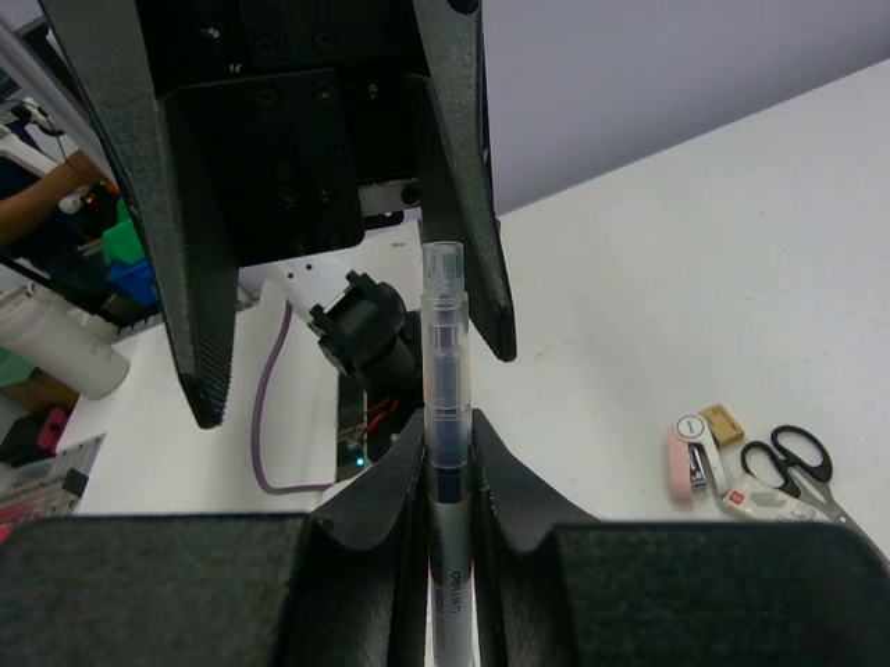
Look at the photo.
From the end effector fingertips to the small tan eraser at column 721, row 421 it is 37.2 centimeters.
